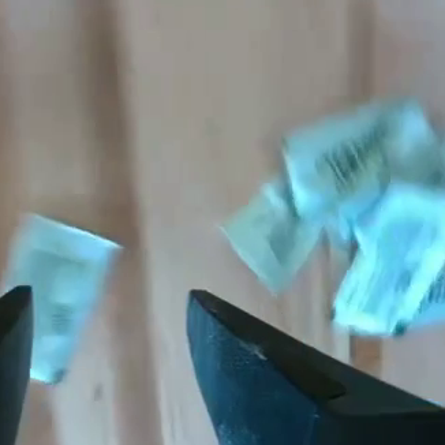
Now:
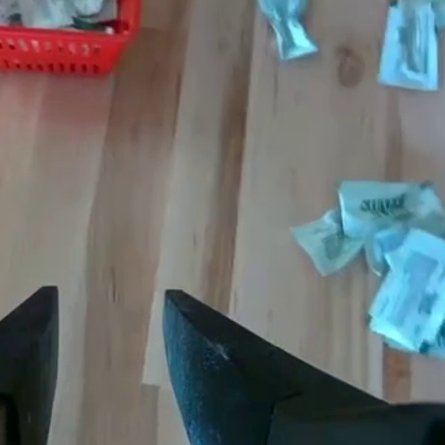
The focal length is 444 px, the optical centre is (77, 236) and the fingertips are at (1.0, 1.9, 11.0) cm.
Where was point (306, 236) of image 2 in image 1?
[244, 232]
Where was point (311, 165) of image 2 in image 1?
[238, 110]
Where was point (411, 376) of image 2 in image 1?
[381, 358]
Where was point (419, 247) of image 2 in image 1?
[399, 211]
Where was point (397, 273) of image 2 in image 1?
[370, 252]
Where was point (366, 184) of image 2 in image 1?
[323, 127]
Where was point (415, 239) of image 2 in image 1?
[394, 201]
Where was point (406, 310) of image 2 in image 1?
[380, 292]
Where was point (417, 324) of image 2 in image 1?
[392, 304]
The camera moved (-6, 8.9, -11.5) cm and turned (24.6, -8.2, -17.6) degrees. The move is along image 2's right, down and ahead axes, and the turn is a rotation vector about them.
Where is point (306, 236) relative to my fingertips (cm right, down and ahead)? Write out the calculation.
In image 1: (244, 232)
Lens distortion: small
Without the rotation = (244, 232) rotated by (-24.6, 8.2, 17.6) degrees = (307, 515)
Parallax in y = 515 - 236 = 279 px
Pixels from centre = 515 - 236 = 279 px
Depth = (focal length × move down - pixels from centre × move ahead) / parallax = (444 × 8.9 - 279 × (-11.5)) / 279 = (3951.6 - (-3208.5)) / 279 = 7160.1 / 279 = 25.7 cm
Right of the camera = (x - centre x) × depth / focal length = (306 - 77) × 25.7 / 444 = 13.3 cm
Down from the camera = (y - centre y) × depth / focal length = (236 - 236) × 25.7 / 444 = 0.0 cm
Offset = (right, down, depth) - fingertips = (13.3, 0.0, 25.7) - (1.0, 1.9, 11.0) = (12.3, -1.9, 14.7) cm
Between the fingers? no
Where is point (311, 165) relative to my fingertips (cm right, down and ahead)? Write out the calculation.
In image 1: (238, 110)
Lens distortion: small
Without the rotation = (238, 110) rotated by (-24.6, 8.2, 17.6) degrees = (316, 368)
Parallax in y = 368 - 165 = 203 px
Pixels from centre = 368 - 236 = 132 px
Depth = (focal length × move down - pixels from centre × move ahead) / parallax = (444 × 8.9 - 132 × (-11.5)) / 203 = (3951.6 - (-1518)) / 203 = 5469.6 / 203 = 26.9 cm
Right of the camera ≈ 14.4 cm
Down from the camera ≈ -4.3 cm
Offset = (right, down, depth) - fingertips = (14.4, -4.3, 26.9) - (1.0, 1.9, 11.0) = (13.4, -6.2, 15.9) cm
Between the fingers? no
